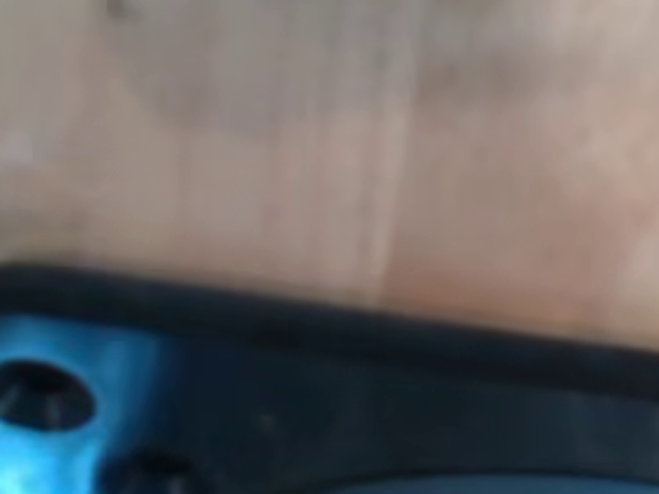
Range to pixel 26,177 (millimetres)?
128mm

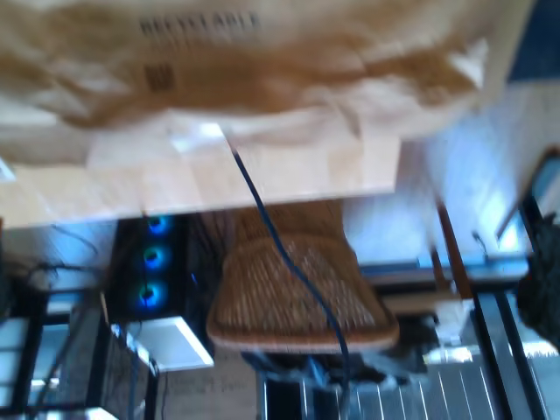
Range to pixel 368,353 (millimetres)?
1862mm

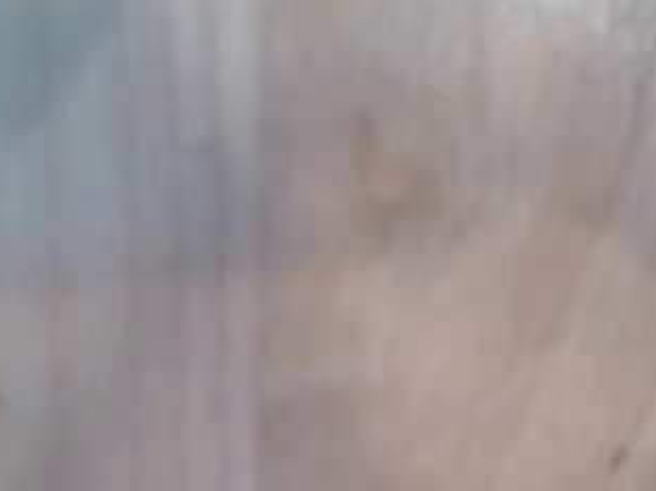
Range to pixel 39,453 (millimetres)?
121mm

